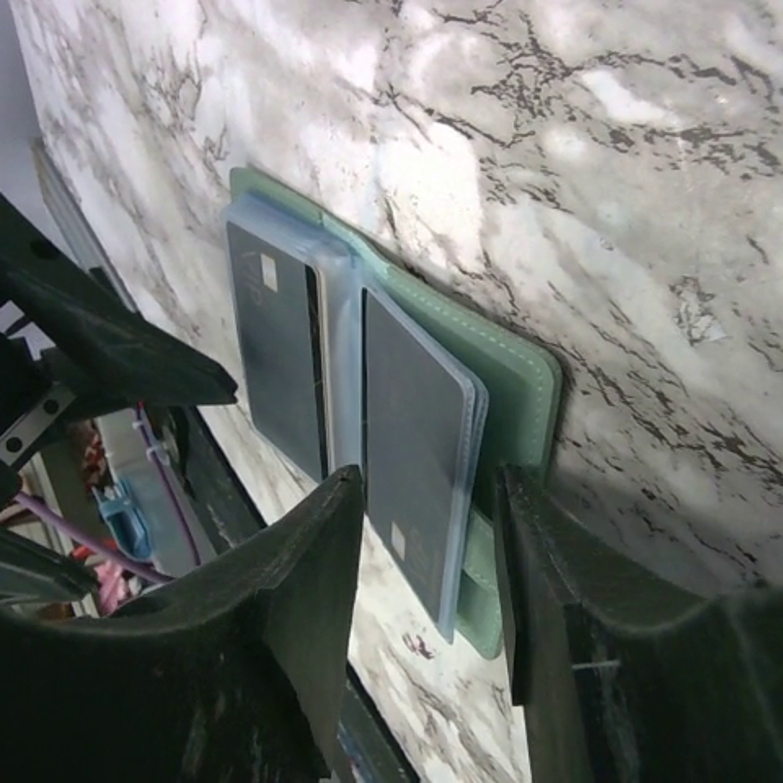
If a printed copy of the photo were rotated by 180 degrees twice, where would the grey card at 274,286 be, right or left?
A. right B. left
Answer: B
If the arm jogs its gripper a bit to the right in the camera image, does that move it toward or away from the grey card at 274,286?
A. toward B. away from
Answer: B
Poking the sage-green soft folding card holder at 521,376 so it moves toward the image's vertical centre line: right or left side?
A. left B. right
Answer: B
